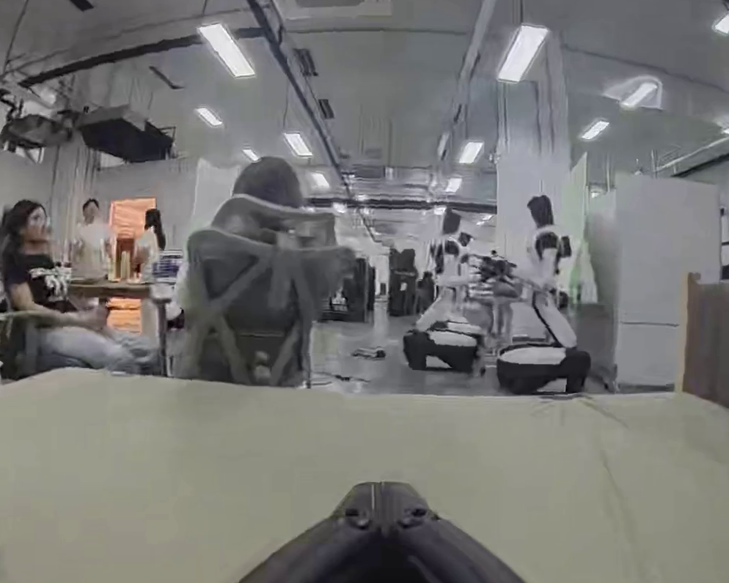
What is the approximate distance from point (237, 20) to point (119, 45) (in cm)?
237.4

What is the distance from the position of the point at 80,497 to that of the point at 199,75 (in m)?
9.110

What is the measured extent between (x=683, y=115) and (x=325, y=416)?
31.185ft

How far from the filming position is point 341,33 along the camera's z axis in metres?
6.260

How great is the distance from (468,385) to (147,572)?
3204mm

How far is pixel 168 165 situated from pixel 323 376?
5.698 m

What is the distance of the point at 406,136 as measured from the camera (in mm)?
8772

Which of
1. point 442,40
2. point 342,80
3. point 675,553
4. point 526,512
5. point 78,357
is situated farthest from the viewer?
point 342,80

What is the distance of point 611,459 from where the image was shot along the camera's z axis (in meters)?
0.605

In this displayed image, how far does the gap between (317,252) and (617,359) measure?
276.1 cm

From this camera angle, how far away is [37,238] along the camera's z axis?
150.8 centimetres

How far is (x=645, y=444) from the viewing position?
2.163ft

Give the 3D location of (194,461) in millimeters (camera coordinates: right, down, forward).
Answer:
(-271, 266, 591)

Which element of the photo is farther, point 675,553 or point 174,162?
point 174,162

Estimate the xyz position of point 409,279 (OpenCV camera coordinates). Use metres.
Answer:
(0.892, -0.243, 8.245)

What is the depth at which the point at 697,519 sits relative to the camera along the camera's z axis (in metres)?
0.371

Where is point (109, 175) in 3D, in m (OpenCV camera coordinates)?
(-5.046, -2.338, 7.137)

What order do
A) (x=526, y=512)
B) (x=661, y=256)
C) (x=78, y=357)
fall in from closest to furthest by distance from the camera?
(x=526, y=512) → (x=78, y=357) → (x=661, y=256)

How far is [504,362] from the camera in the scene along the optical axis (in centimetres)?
299.7

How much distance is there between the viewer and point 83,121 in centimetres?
551.7

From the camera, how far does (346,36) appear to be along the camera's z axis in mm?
6382

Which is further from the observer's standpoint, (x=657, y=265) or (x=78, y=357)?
(x=657, y=265)
